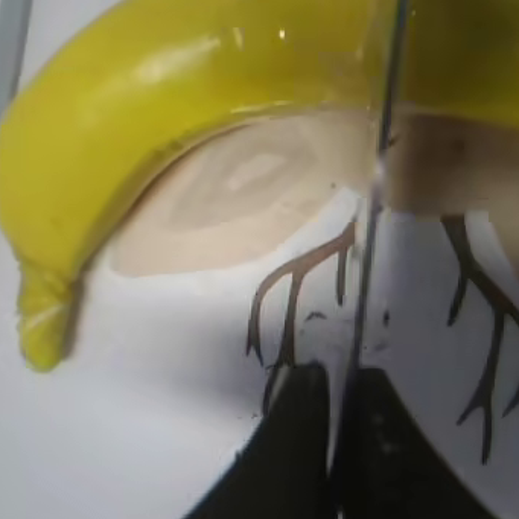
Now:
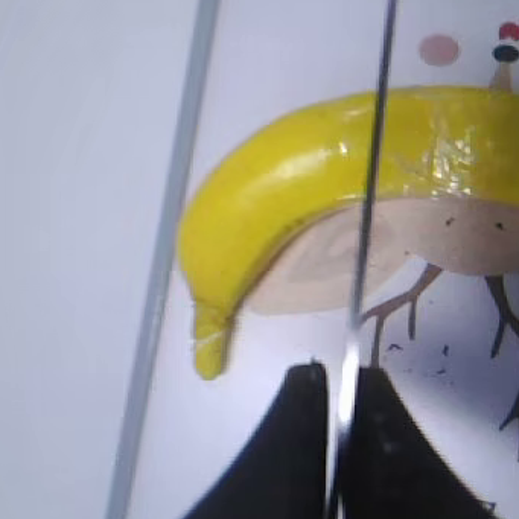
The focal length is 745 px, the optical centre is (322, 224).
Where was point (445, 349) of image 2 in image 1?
[385, 316]
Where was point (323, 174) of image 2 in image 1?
[209, 75]
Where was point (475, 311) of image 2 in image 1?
[427, 263]
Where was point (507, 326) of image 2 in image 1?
[470, 283]
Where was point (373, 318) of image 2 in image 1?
[287, 277]
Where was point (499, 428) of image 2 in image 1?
[458, 421]
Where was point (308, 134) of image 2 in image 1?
[184, 13]
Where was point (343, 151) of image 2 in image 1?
[237, 41]
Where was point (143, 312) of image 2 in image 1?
out of view
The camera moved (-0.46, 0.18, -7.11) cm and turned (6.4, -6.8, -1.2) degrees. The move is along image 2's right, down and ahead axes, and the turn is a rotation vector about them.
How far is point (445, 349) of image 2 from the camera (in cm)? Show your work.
Match in image 1: (385, 316)
Lens distortion: small
Corrected for the turn = (385, 316) rotated by (-6.4, 6.8, 1.2) degrees = (475, 407)
Shift in y = 407 - 349 = 58 px
Pixels from centre = 407 - 224 = 183 px
Depth = (focal length * move down - pixels from centre * move ahead) / shift = (745 * 0.18 - 183 * (-7.11)) / 58 = (134.1 - (-1301.13)) / 58 = 1435.23 / 58 = 24.7 cm
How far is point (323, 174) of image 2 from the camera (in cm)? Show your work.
Match in image 1: (209, 75)
Lens distortion: small
Corrected for the turn = (209, 75) rotated by (-6.4, 6.8, 1.2) degrees = (302, 160)
Shift in x = 302 - 323 = -21 px
Pixels from centre = 302 - 322 = -20 px
Depth = (focal length * move right - pixels from centre * move ahead) / shift = (745 * (-0.46) - (-20) * (-7.11)) / (-21) = (-342.7 - 142.2) / (-21) = -484.9 / (-21) = 23.1 cm
